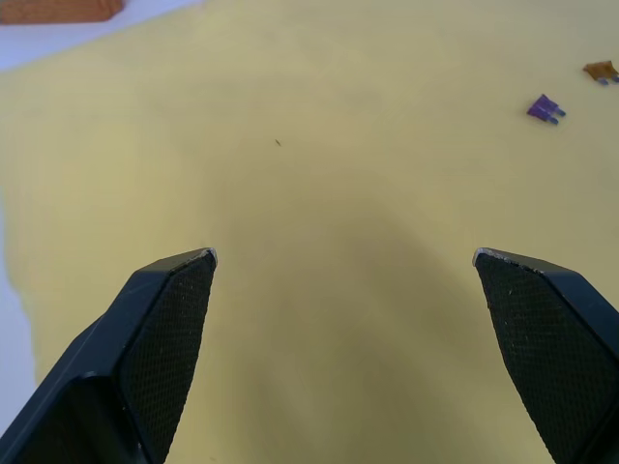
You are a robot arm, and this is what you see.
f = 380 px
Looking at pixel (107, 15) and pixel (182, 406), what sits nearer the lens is pixel (182, 406).
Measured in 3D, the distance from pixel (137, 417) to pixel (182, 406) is 0.022 m.
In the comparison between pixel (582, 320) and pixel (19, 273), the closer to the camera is pixel (582, 320).
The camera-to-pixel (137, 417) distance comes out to 0.060 m.
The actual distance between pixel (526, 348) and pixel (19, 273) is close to 0.198 m.
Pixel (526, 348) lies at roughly 0.079 m from the camera.
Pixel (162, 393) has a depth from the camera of 0.069 m.
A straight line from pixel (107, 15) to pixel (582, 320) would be 0.393 m long.
